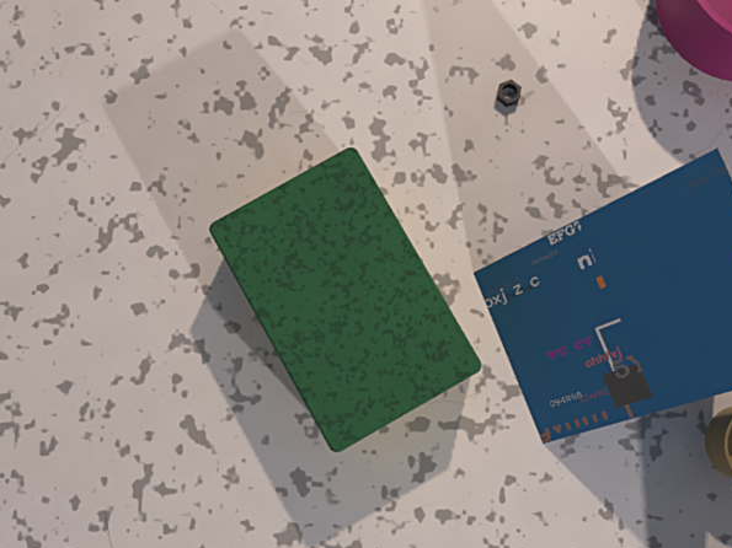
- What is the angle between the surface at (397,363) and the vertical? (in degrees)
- 90 degrees
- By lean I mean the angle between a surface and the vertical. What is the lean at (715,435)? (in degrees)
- 3 degrees
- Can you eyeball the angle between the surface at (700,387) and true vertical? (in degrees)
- 42 degrees
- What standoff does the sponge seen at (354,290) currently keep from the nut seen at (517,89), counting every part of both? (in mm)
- 68mm
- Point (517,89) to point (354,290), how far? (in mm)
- 120mm
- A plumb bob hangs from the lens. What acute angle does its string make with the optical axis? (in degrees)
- 9 degrees
